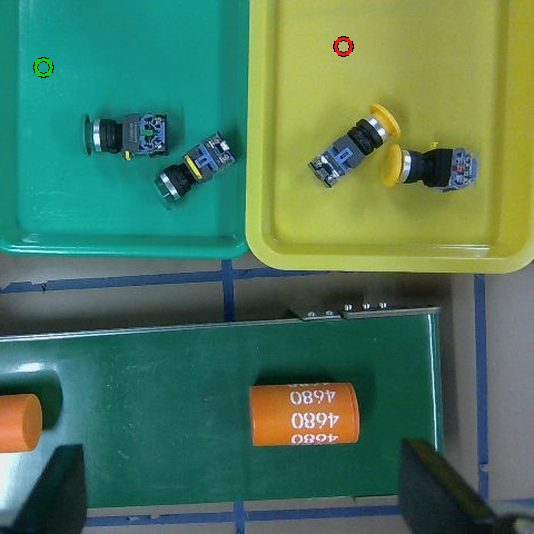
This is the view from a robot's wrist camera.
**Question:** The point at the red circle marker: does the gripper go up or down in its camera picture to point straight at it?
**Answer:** Up

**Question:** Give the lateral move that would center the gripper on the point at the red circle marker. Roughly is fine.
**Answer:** 0.12 m right

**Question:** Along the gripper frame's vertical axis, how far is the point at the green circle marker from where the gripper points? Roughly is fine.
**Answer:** 0.21 m up

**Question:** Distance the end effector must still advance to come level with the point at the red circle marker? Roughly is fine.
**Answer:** 0.35 m

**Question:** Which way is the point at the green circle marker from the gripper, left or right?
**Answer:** Left

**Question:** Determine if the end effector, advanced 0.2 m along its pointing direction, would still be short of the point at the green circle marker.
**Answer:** Yes

